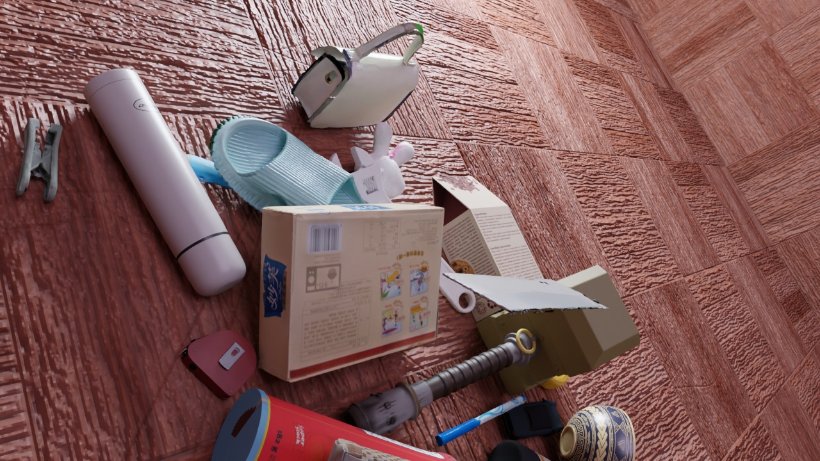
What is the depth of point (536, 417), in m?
0.73
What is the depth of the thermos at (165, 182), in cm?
54.5
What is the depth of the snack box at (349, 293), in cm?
59.6
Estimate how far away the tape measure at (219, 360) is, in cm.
52.0
